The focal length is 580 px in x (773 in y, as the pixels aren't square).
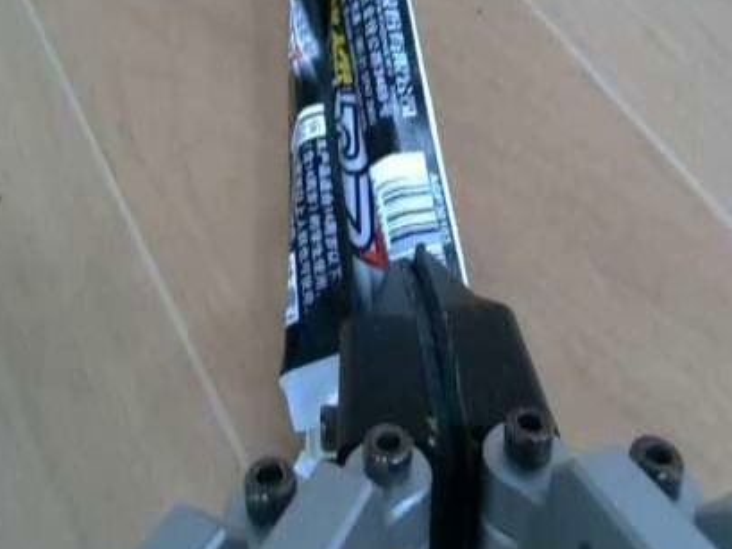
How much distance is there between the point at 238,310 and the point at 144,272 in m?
0.033

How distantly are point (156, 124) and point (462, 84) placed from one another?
0.102 m

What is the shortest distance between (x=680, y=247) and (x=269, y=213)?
0.394 feet

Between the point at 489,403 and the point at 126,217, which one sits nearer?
the point at 489,403

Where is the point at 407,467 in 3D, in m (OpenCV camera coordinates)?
(0.006, 0.022, 0.088)

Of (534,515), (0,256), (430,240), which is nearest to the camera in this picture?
(534,515)

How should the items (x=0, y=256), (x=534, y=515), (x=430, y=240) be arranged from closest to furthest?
(x=534, y=515)
(x=430, y=240)
(x=0, y=256)

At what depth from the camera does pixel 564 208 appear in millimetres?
170

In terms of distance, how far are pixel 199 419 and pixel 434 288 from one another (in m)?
0.078

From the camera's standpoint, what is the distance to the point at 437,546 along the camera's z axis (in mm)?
98

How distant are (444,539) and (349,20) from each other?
0.356ft

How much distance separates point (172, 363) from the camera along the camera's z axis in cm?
16.6

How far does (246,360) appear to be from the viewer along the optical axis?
16.4 centimetres

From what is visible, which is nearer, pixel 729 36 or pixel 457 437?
pixel 457 437

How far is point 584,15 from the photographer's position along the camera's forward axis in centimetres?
19.1

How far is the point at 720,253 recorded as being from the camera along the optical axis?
0.531 feet

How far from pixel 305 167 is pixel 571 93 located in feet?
0.289

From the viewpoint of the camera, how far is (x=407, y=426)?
0.094m

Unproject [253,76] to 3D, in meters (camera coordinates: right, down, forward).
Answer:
(-0.039, -0.051, 0.196)

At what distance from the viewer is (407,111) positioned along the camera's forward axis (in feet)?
0.496

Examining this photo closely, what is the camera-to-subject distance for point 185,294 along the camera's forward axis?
0.173m

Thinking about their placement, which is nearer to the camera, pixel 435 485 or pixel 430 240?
pixel 435 485

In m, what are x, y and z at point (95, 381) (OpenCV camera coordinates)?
(-0.080, 0.024, 0.166)
